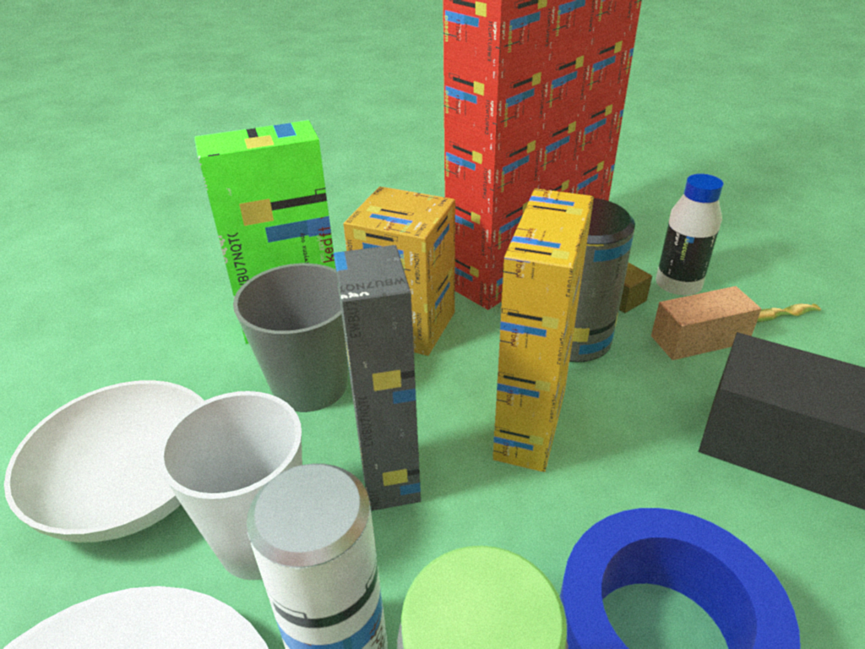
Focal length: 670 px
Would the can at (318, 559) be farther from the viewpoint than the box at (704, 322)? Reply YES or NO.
NO
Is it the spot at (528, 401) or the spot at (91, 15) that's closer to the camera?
spot at (528, 401)
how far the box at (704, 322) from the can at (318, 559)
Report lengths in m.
0.386
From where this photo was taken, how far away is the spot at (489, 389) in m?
0.532
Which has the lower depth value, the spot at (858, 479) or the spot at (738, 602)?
spot at (738, 602)
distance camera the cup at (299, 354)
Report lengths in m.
0.466
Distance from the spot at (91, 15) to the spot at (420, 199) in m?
1.326
